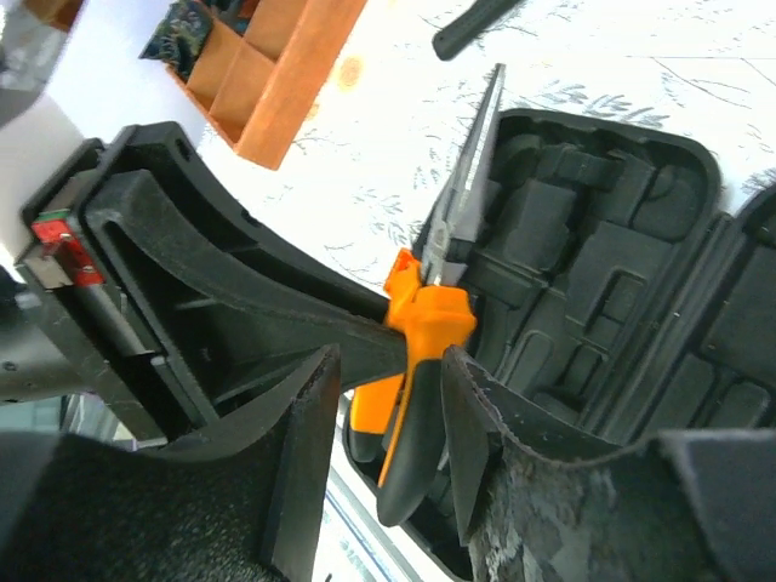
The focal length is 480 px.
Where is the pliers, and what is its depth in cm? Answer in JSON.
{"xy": [429, 308], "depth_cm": 15.5}
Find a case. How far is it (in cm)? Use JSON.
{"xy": [623, 296], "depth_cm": 23.2}
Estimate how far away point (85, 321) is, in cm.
12.8
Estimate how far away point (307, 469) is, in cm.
9.4
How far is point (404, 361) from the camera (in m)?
0.18
